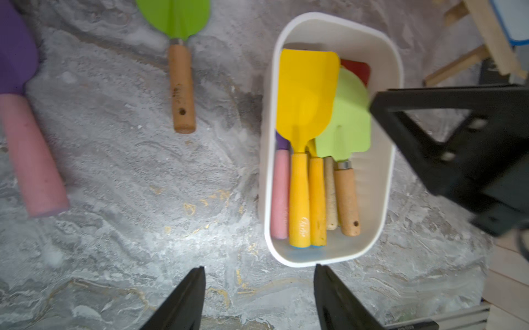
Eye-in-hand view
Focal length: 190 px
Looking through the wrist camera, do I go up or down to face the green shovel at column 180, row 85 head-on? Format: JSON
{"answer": "up"}
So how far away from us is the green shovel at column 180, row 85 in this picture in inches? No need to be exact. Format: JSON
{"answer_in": 7}
